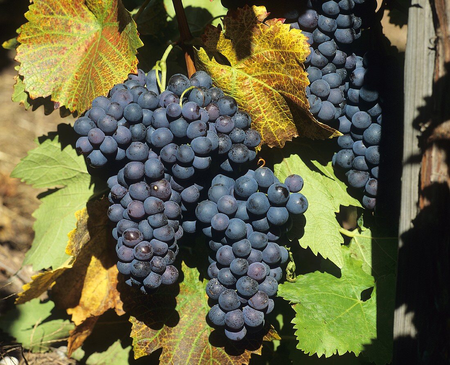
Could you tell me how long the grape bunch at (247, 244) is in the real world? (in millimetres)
117
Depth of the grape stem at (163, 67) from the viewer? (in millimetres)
427
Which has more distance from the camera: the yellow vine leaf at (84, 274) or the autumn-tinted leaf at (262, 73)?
yellow vine leaf
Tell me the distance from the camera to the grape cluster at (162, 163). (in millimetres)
396
